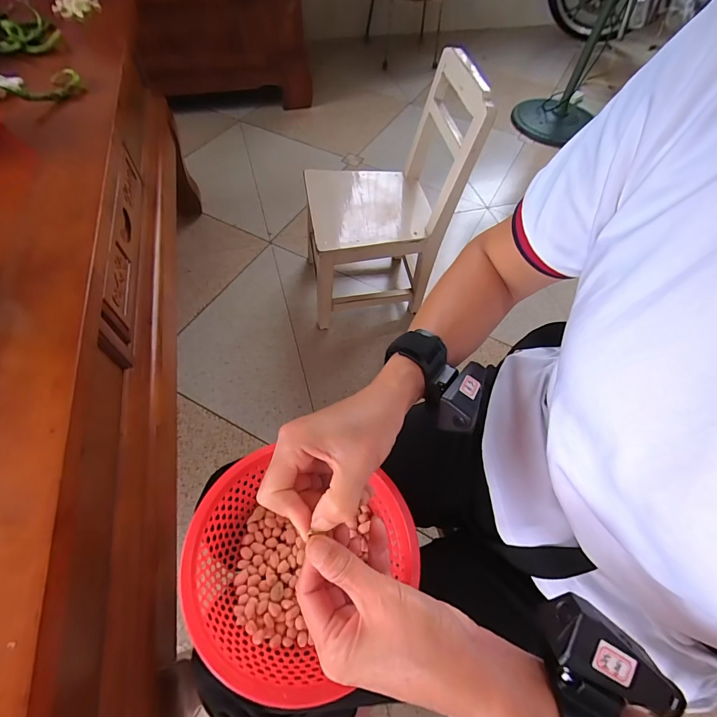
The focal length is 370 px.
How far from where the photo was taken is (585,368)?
239 mm

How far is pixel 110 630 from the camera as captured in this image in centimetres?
39.7

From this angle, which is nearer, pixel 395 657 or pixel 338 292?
pixel 395 657

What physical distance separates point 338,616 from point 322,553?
0.038 metres

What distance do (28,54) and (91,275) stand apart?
57.5 centimetres

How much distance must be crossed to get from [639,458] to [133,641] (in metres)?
0.528

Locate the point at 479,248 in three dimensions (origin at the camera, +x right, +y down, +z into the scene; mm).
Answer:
(122, -111, 376)

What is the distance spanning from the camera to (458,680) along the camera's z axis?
19.2 cm

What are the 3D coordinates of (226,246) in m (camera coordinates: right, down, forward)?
(-0.431, -0.368, 1.221)

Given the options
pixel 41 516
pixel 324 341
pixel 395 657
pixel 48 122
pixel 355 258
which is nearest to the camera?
pixel 395 657

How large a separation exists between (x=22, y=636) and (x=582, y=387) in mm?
399

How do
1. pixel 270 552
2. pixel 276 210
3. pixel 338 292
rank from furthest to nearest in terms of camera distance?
1. pixel 276 210
2. pixel 338 292
3. pixel 270 552

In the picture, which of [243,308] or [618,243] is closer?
[618,243]

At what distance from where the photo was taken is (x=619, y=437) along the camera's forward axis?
0.731 ft

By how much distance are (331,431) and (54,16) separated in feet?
3.507

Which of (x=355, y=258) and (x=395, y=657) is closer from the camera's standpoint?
(x=395, y=657)

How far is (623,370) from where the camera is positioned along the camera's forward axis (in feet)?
0.709

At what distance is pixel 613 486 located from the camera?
0.767 ft

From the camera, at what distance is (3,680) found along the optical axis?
233 millimetres

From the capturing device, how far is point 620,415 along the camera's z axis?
0.723 feet

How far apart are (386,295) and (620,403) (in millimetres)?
846

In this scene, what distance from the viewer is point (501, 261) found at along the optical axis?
363mm

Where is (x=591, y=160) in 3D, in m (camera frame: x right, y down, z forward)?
(0.155, -0.132, 0.249)
